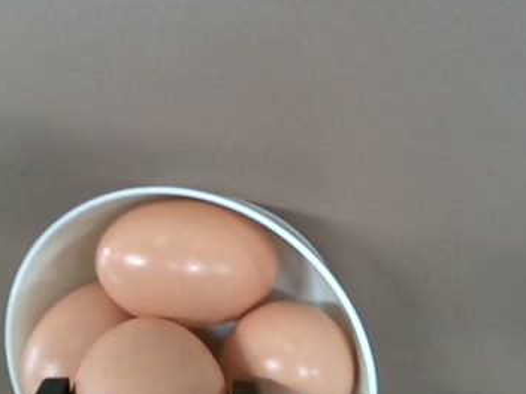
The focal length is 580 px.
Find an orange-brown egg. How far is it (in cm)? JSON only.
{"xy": [186, 260], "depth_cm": 17.2}
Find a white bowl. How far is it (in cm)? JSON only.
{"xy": [60, 260], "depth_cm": 19.3}
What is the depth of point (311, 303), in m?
0.184
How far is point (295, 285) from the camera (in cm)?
18.8
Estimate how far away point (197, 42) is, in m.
0.199
